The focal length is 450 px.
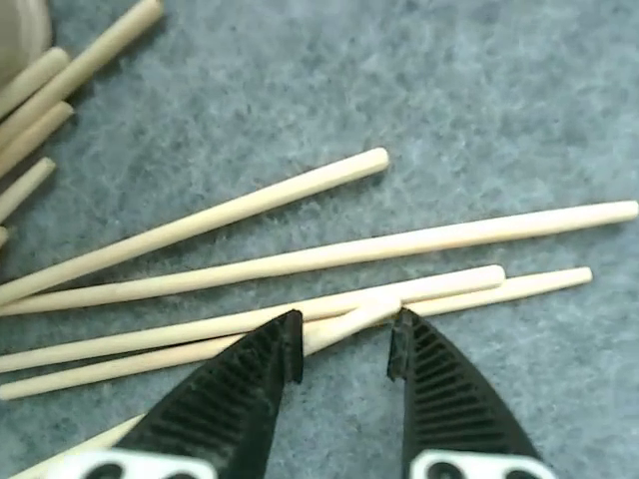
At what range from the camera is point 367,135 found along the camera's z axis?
0.12 meters

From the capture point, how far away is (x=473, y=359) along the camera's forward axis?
4.96 inches

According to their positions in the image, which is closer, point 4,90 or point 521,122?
point 521,122

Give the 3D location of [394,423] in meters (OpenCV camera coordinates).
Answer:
(0.019, 0.055, 0.134)

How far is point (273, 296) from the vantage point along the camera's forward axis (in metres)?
0.13

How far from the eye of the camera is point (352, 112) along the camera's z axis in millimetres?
118

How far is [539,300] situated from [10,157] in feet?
0.53

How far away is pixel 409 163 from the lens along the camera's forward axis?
0.12 metres

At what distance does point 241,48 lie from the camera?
0.12 meters

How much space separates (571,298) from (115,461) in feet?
0.36

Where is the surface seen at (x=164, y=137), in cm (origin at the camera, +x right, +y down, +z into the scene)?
(-4.8, -3.0, 13.0)

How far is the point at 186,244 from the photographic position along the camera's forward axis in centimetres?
13.6

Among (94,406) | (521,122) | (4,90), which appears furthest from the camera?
(94,406)

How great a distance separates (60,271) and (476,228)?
123 mm

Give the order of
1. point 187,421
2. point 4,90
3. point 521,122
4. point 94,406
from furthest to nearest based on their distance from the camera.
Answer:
point 94,406
point 4,90
point 521,122
point 187,421

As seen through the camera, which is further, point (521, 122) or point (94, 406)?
point (94, 406)

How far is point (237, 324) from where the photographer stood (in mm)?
132

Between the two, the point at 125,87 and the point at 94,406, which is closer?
the point at 125,87

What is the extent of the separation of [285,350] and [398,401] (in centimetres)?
4.2

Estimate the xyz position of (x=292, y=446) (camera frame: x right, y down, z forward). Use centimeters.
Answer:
(-1.2, 6.5, 14.2)

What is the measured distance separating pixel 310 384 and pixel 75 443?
0.300ft

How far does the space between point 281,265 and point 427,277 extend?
0.133ft

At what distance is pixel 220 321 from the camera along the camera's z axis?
13.4cm
